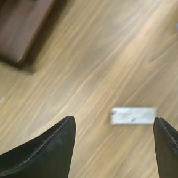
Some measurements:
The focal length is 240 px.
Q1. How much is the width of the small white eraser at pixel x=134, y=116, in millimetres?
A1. It's about 21 millimetres across.

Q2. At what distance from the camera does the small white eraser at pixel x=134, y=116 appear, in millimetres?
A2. 299 millimetres.

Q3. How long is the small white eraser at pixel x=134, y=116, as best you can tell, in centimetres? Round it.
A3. Approximately 6 centimetres.

